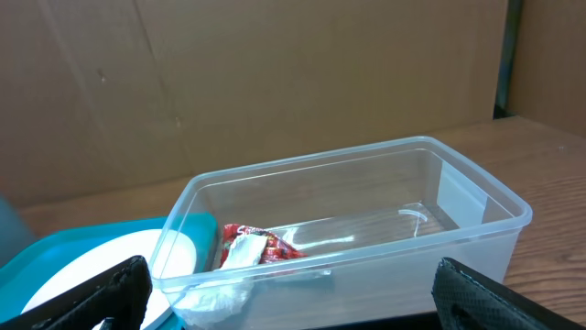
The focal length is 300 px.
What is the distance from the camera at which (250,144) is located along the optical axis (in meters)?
0.624

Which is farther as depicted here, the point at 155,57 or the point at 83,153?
the point at 83,153

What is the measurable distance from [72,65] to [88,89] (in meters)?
0.045

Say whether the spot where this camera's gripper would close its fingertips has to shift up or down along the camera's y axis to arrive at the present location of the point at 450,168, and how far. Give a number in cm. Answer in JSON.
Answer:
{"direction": "up", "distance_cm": 3.0}

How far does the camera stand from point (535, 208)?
0.376 m

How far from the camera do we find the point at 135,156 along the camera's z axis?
607 millimetres

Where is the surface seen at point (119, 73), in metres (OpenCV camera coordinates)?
(-0.313, -0.165, 0.540)

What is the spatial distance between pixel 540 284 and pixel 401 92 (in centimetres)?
42.5

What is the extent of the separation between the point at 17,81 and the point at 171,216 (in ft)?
1.541

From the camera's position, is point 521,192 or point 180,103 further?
point 180,103

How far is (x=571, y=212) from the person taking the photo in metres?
0.359

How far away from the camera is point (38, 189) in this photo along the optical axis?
61.3 cm

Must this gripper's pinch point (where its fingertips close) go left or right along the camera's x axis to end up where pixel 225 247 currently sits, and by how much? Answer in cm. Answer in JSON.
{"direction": "left", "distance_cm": 7.4}

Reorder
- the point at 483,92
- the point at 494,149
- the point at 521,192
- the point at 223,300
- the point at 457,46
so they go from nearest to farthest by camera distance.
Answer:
1. the point at 223,300
2. the point at 521,192
3. the point at 494,149
4. the point at 457,46
5. the point at 483,92

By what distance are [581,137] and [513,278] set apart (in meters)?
0.409

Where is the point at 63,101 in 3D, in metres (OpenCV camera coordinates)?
(-0.423, -0.116, 0.548)

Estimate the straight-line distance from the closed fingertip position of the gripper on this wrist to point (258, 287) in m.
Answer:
0.161

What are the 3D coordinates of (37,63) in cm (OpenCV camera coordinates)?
(-44.6, -17.6, 51.8)

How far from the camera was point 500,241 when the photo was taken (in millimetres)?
242

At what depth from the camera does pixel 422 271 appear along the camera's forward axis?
24.5cm

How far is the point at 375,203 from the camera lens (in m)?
0.421

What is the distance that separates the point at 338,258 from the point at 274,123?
41.8cm

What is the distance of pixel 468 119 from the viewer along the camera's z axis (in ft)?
2.154

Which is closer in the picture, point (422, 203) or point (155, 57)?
point (422, 203)

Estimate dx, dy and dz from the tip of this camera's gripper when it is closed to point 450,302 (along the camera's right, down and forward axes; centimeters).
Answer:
(4.7, 0.5, -1.0)

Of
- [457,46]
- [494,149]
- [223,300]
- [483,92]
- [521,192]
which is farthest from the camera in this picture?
[483,92]

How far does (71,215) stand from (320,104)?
0.532m
